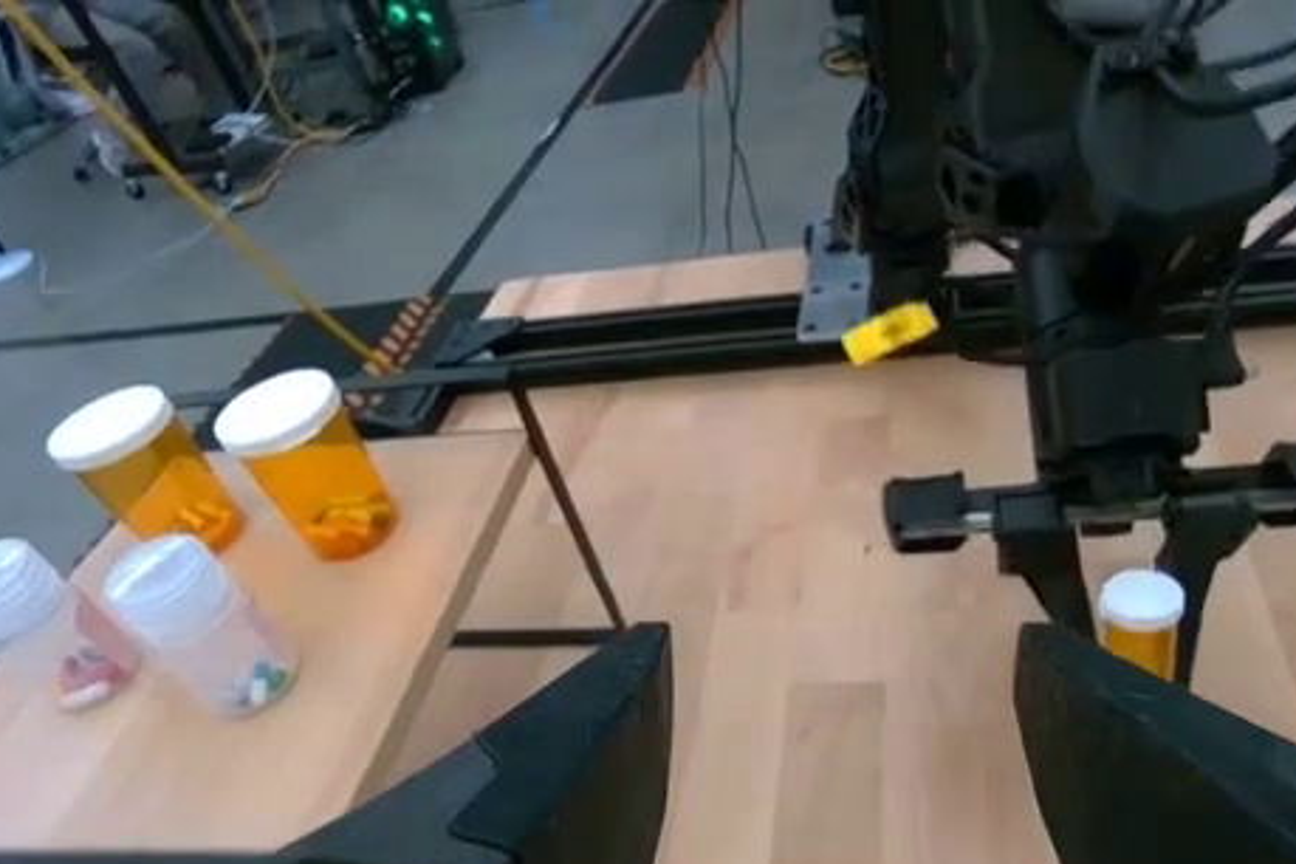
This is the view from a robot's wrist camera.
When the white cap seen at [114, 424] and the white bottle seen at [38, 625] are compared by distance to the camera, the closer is the white bottle.
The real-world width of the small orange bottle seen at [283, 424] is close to 3.8 cm.
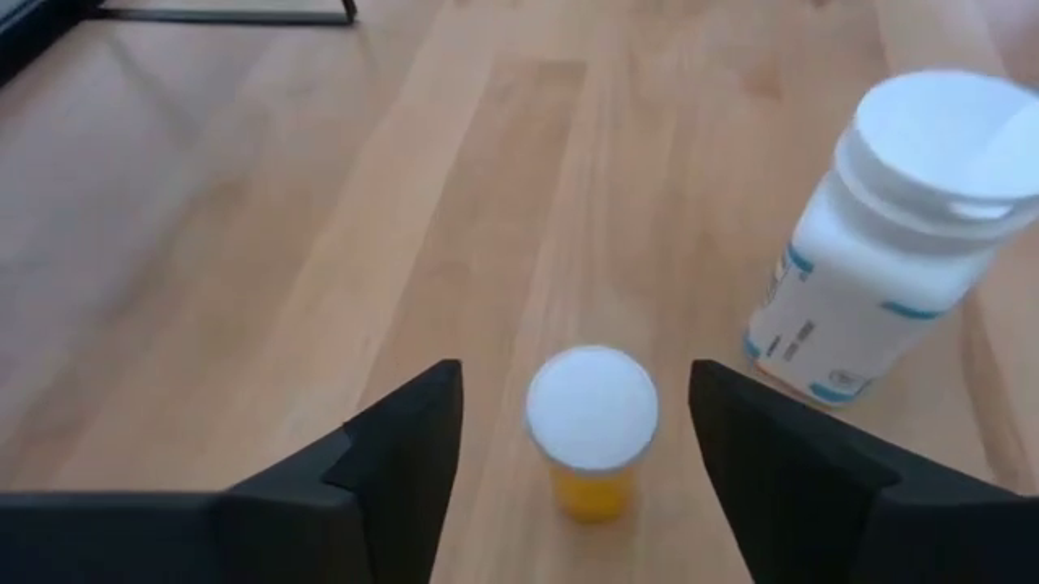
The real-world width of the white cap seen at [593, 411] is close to 2.7 cm.
